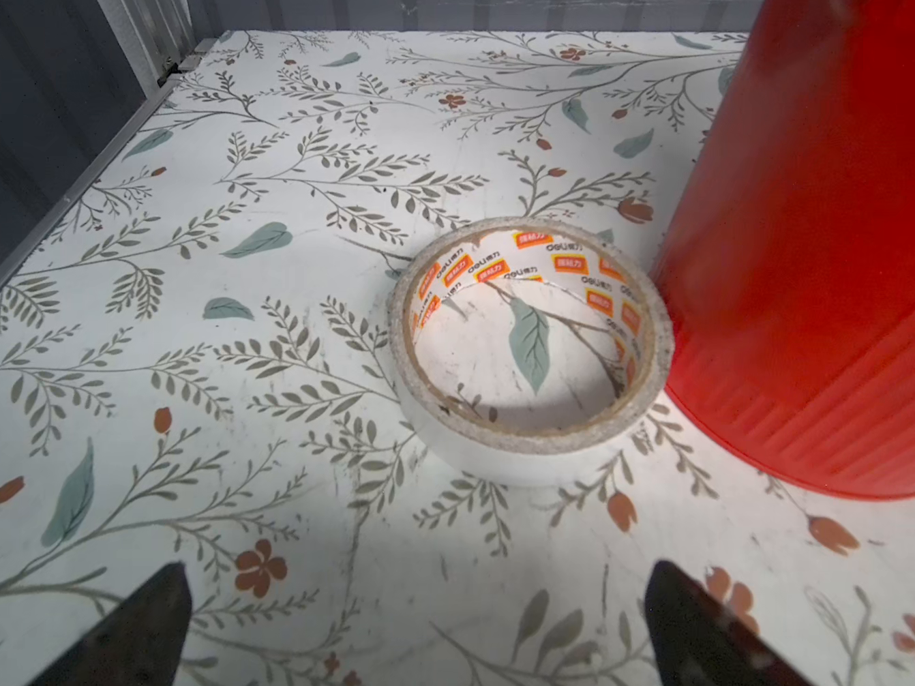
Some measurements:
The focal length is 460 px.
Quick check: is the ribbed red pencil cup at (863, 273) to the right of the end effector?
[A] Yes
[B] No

[A]

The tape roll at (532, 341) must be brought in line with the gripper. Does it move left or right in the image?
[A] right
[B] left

[B]

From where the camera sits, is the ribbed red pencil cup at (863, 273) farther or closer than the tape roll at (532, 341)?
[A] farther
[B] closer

[B]

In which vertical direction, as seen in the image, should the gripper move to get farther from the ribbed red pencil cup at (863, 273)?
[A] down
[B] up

[A]

